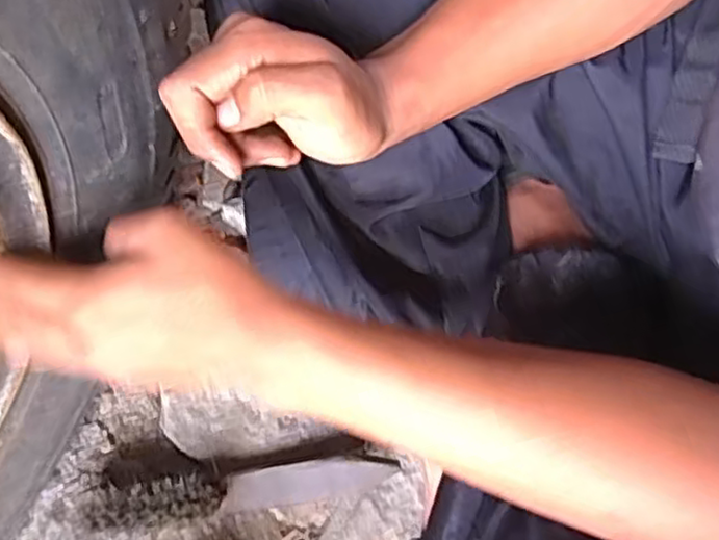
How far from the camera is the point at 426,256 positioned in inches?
18.09

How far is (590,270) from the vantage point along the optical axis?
47.3 cm

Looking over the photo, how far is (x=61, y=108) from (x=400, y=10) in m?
0.198

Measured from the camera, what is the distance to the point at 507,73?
0.409 metres

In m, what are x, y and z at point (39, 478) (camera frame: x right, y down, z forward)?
(-0.221, 0.143, 0.525)

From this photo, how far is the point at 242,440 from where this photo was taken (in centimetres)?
57.9

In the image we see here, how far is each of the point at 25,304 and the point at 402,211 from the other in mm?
212

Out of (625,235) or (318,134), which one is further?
(625,235)

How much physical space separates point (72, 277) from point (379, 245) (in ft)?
0.597

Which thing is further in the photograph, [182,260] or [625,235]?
[625,235]

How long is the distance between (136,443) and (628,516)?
41.8 cm

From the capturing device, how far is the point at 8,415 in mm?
468

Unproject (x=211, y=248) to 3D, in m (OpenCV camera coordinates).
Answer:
(-0.073, -0.011, 0.370)

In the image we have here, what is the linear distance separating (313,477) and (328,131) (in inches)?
11.15

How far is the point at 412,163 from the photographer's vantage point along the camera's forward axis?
1.452ft

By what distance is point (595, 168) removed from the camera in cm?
48.7

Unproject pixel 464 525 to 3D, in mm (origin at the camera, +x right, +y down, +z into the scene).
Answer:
(56, 134, 391)

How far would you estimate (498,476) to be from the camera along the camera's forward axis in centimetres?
34.8

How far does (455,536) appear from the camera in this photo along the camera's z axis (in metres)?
0.391

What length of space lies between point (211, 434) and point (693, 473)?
370mm
